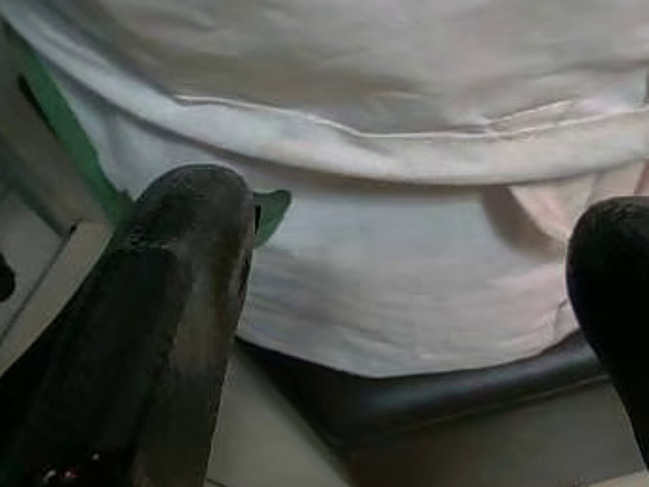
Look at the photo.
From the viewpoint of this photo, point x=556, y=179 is 24 centimeters away.
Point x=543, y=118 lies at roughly 21 centimeters from the camera.
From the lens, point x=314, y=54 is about 19 centimeters away.
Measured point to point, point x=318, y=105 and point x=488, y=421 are 25 centimeters apart.
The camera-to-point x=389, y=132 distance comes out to 22 centimeters.
